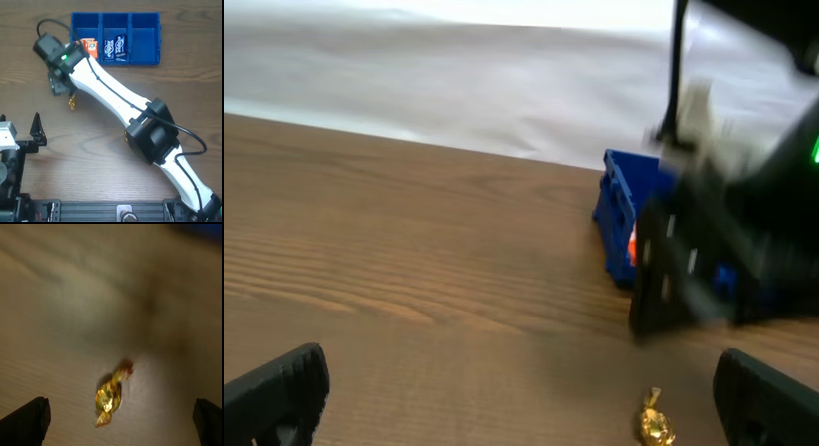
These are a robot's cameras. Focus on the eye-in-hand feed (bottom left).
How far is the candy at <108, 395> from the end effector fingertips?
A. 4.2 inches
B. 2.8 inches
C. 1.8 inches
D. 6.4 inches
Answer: B.
